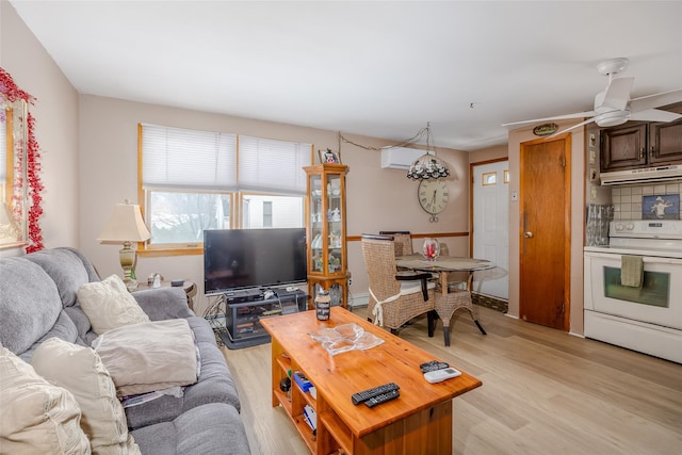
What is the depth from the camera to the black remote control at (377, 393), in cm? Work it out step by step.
Opposite edges: (351, 401), (398, 385)
True size across the view ≈ 20.1 cm
Apparent size = √((398 - 351)² + (401 - 385)²) = 50 px
Focal length ≈ 320 px
Depth = focal length · true size / apparent size = 320 · 20.1 / 50 = 128.6 cm
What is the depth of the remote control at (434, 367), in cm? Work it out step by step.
Opposite edges: (420, 369), (448, 363)
True size across the view ≈ 13.5 cm
Apparent size = √((448 - 420)² + (369 - 363)²) = 29 px
Depth = focal length · true size / apparent size = 320 · 13.5 / 29 = 149.0 cm
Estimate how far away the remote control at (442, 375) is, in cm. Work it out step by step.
Opposite edges: (424, 379), (460, 371)
True size across the view ≈ 16.6 cm
Apparent size = √((460 - 424)² + (379 - 371)²) = 37 px
Depth = focal length · true size / apparent size = 320 · 16.6 / 37 = 143.6 cm
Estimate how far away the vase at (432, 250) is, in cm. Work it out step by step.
Opposite edges: (430, 238), (430, 260)
True size across the view ≈ 24.1 cm
Apparent size = 260 - 238 = 22 px
Depth = focal length · true size / apparent size = 320 · 24.1 / 22 = 350.5 cm
